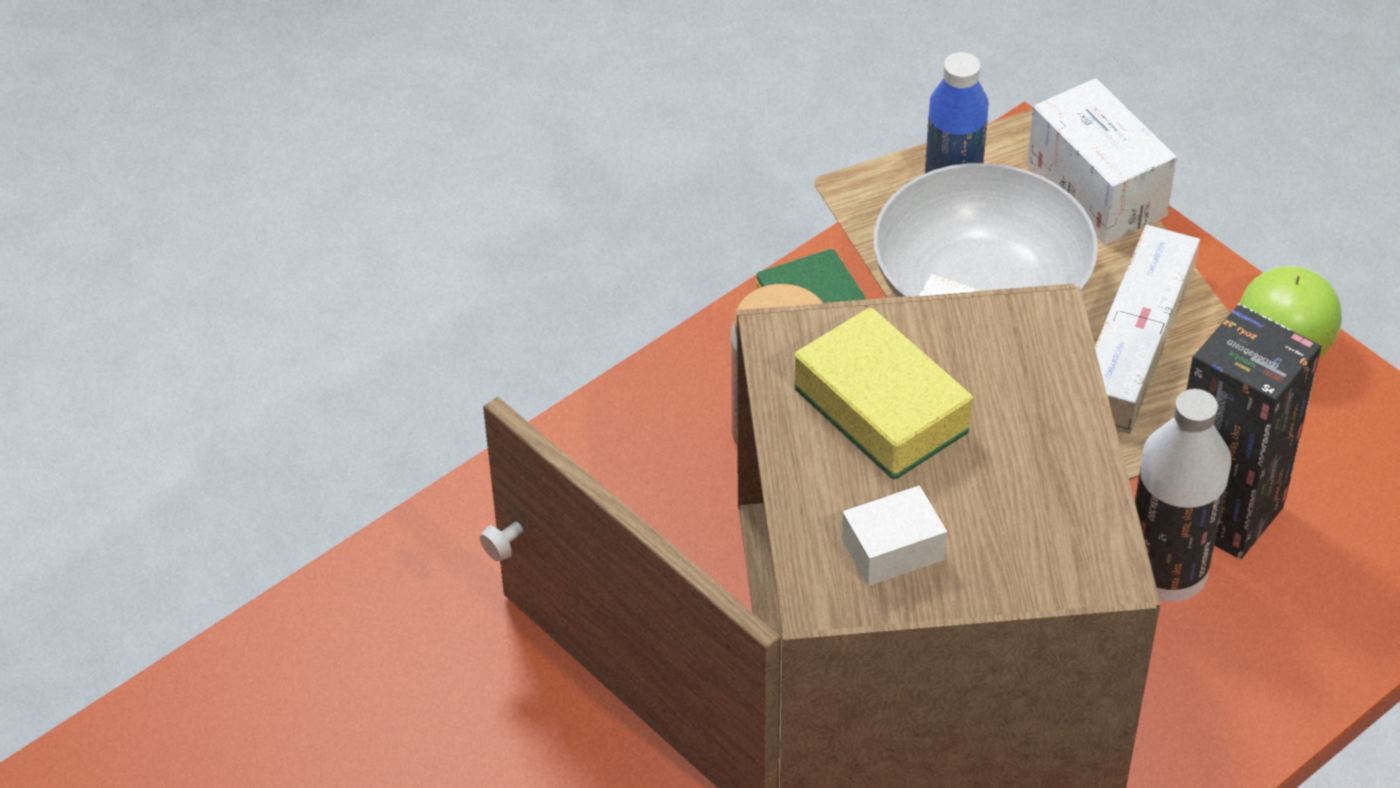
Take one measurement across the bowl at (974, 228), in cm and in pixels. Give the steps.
Real span ≈ 18.4 cm
Opposite edges: (874, 231), (1092, 225)
Span in pixels = √((1092 − 874)² + (231 − 225)²) = 218 px
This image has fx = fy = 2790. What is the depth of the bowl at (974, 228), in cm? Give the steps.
Depth = focal length × real span ÷ span in pixels = 2790 × 18.4 ÷ 218 = 235.5 cm
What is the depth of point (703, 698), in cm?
197.0
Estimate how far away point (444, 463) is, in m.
3.471
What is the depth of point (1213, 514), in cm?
208.2
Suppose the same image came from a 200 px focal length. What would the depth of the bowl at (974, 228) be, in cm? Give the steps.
Depth = focal length × real span ÷ span in pixels = 200 × 18.4 ÷ 218 = 16.9 cm
